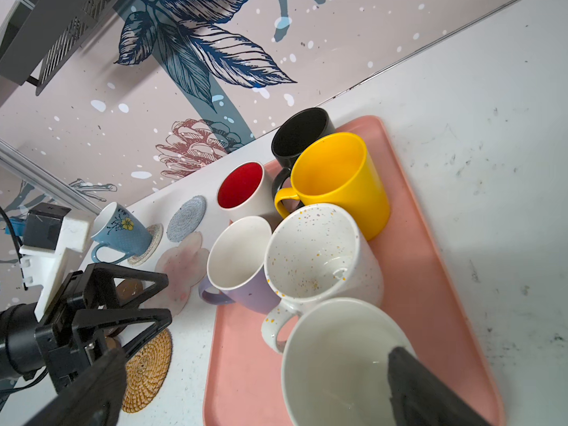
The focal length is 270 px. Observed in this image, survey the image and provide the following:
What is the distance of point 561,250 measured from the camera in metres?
0.234

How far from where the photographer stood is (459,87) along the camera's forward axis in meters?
0.378

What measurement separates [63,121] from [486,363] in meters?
0.876

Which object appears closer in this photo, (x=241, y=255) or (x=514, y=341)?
(x=514, y=341)

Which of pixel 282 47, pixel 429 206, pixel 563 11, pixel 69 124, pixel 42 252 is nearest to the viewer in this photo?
pixel 42 252

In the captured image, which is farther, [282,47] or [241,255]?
[282,47]

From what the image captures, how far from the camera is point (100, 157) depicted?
2.294ft

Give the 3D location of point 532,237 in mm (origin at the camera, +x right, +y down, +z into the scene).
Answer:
(208, 19, 248)

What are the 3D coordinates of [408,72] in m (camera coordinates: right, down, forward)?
(0.199, -0.215, 0.452)

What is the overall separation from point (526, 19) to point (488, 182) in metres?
0.262

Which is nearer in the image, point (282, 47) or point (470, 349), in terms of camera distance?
point (470, 349)

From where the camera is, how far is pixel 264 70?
53.3cm

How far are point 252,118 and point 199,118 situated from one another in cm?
12.7

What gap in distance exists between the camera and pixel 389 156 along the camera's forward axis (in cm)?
36.8

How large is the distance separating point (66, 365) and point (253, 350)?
18.4cm

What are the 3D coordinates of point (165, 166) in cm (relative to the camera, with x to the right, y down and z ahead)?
(-33.4, -12.2, 71.3)

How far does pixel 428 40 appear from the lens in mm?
487

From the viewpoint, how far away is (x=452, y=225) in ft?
0.933

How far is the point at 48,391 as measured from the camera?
0.470 m

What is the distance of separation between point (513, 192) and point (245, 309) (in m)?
0.310

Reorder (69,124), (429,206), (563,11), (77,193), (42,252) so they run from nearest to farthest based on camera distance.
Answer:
1. (42,252)
2. (429,206)
3. (563,11)
4. (69,124)
5. (77,193)

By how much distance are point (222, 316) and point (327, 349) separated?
0.193 metres

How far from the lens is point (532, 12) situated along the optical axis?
0.388 metres
